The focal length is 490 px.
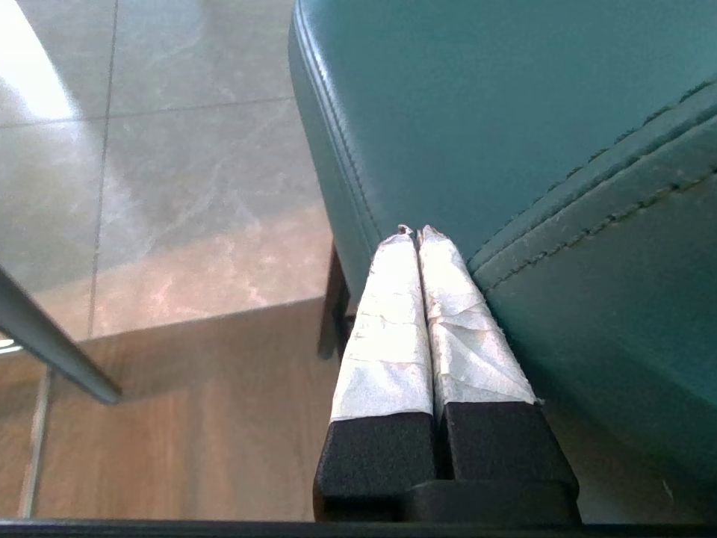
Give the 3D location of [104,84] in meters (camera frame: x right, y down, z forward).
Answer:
(-0.664, -0.485, 1.294)

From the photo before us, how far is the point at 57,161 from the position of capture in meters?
1.103

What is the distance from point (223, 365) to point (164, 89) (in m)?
0.841

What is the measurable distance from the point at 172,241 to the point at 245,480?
0.496m

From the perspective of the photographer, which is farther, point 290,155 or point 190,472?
point 290,155

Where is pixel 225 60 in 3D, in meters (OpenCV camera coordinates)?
(-0.376, -0.595, 1.399)

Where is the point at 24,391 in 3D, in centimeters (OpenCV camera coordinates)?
(-52.9, 19.5, 77.9)

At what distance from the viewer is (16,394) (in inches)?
30.49

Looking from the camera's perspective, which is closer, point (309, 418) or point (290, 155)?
point (309, 418)

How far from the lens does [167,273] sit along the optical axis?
3.063ft

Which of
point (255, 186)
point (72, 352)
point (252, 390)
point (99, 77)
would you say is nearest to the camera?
point (72, 352)

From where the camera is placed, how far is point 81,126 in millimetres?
1181

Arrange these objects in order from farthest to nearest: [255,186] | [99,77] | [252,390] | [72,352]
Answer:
[99,77]
[255,186]
[252,390]
[72,352]

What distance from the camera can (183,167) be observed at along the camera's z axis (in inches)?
43.98

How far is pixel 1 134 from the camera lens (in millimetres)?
1143

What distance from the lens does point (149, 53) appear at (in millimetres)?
1399

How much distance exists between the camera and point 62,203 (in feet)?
3.366

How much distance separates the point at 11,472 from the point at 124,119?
2.731ft

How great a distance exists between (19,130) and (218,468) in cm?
95.6

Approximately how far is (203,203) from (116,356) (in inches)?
14.75

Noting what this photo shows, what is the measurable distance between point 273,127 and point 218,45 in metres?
0.426

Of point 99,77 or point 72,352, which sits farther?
point 99,77

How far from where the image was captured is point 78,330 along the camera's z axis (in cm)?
85.0
